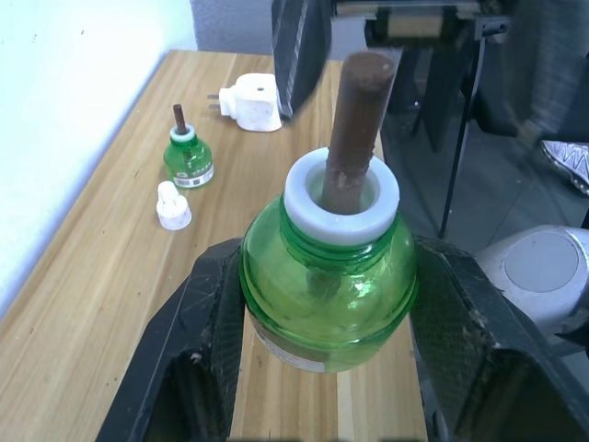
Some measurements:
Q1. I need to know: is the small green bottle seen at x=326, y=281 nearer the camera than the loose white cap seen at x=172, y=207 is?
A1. Yes

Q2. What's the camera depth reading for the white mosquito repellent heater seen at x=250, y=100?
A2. 386 mm

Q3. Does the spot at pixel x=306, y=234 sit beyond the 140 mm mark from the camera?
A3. No

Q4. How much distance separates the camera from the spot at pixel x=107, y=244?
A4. 298 mm

